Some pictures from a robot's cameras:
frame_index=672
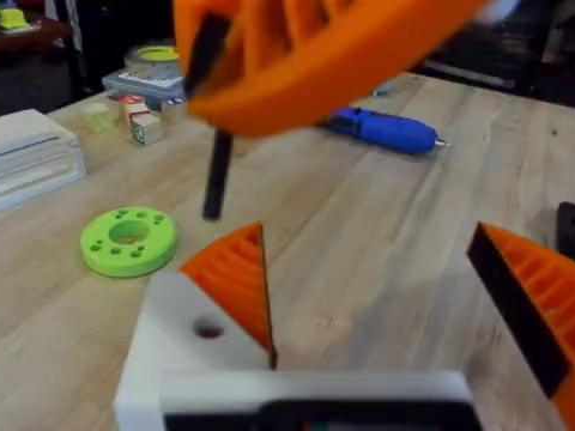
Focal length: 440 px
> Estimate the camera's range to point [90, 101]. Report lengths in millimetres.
696 millimetres
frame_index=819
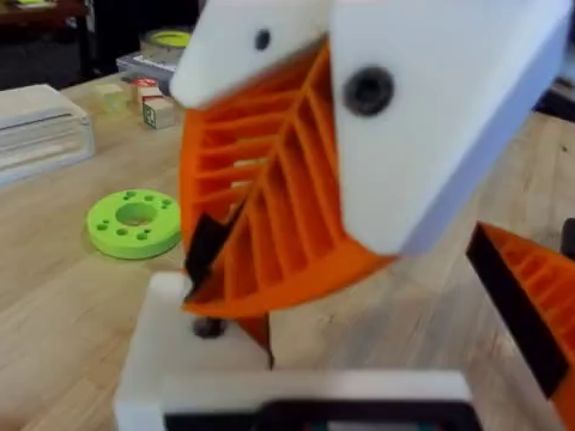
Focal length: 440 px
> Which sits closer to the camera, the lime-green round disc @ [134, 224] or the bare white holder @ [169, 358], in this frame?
the bare white holder
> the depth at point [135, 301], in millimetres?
352 millimetres
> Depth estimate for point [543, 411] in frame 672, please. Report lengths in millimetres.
319 millimetres
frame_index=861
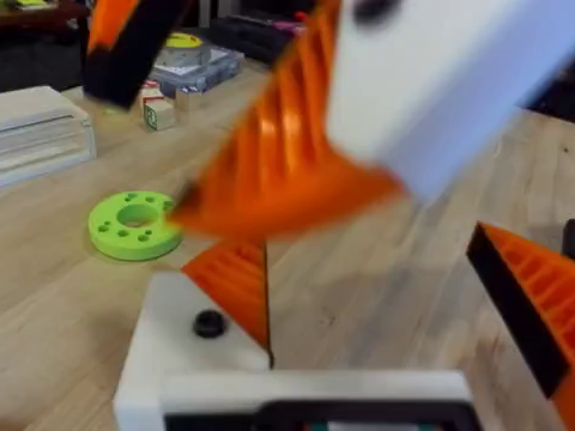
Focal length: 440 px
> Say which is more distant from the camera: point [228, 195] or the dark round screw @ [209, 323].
the dark round screw @ [209, 323]
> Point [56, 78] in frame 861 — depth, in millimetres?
2711 millimetres
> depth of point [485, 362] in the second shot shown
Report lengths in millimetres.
356 millimetres
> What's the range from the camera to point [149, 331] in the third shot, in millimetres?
126 millimetres
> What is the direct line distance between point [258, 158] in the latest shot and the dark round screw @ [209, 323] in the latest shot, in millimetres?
60 millimetres
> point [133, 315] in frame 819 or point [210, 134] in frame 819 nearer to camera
point [210, 134] in frame 819
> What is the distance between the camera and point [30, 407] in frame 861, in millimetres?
272 millimetres
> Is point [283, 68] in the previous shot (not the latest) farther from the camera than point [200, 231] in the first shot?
no
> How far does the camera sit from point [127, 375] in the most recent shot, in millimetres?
113 millimetres
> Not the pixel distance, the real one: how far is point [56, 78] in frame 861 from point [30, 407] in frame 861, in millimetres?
2936 millimetres
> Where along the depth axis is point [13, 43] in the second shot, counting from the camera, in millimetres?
3052 millimetres
